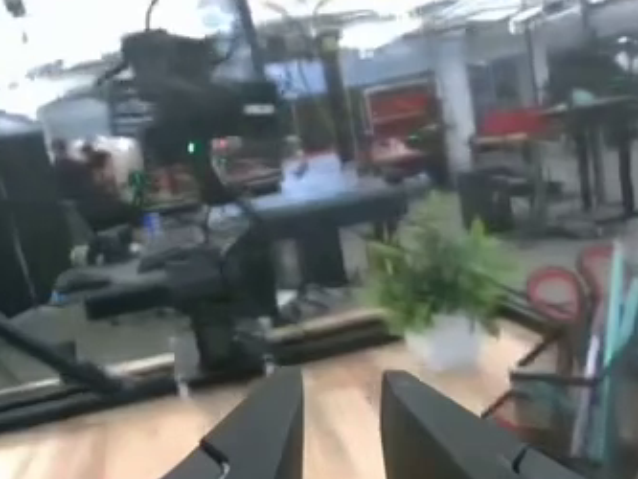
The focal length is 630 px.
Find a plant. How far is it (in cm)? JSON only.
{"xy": [441, 263], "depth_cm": 62.8}
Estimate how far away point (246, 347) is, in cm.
78.8
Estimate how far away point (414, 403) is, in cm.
9.0
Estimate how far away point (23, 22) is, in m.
3.484
